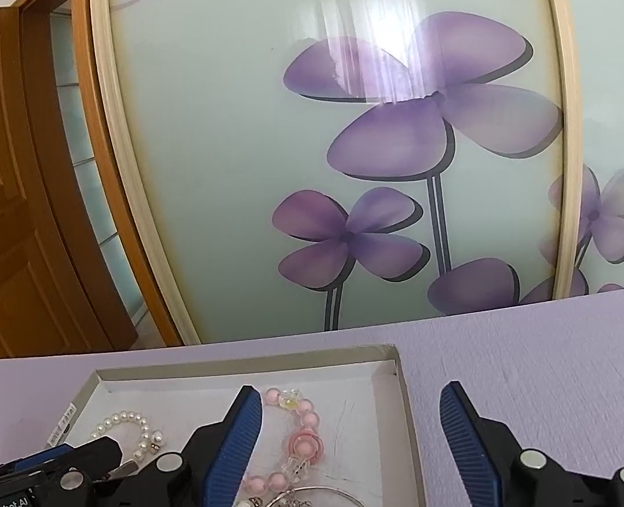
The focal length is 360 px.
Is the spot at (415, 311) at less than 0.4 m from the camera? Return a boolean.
false
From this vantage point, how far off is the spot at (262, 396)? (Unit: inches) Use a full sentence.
In this image, the depth of the spot at (262, 396) is roughly 10.2 in.
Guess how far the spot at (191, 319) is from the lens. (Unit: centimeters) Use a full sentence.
The spot at (191, 319) sits 75.5 cm from the camera.
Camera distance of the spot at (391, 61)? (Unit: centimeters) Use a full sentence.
Seen from the camera, the spot at (391, 61) lies at a depth of 51.1 cm.
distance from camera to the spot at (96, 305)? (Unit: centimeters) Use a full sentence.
Along the camera's viewing axis, the spot at (96, 305) is 159.7 cm out.
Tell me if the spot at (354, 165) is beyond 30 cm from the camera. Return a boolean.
true
